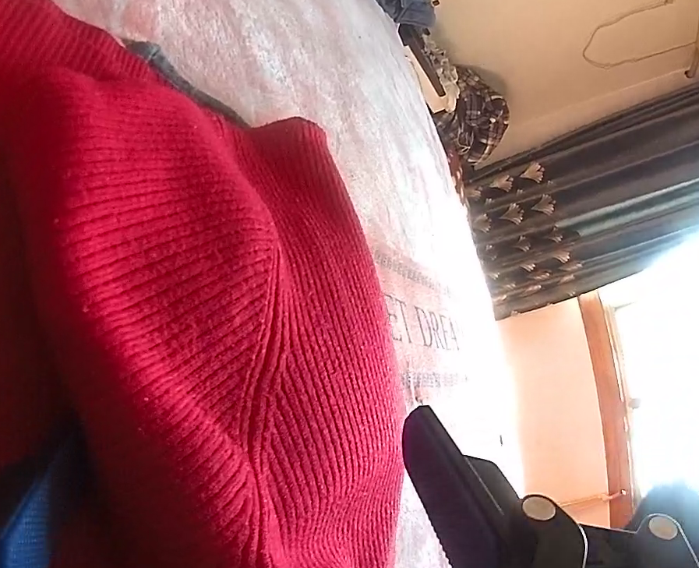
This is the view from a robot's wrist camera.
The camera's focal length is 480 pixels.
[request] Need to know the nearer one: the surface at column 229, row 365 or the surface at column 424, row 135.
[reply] The surface at column 229, row 365.
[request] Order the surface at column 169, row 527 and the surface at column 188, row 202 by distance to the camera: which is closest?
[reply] The surface at column 169, row 527.
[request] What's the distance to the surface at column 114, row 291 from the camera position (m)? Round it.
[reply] 0.10 m.
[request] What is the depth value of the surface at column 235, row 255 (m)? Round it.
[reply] 0.14 m.
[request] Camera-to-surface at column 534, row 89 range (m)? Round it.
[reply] 2.42 m.
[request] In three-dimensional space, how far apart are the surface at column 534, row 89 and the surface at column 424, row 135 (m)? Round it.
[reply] 1.99 m.
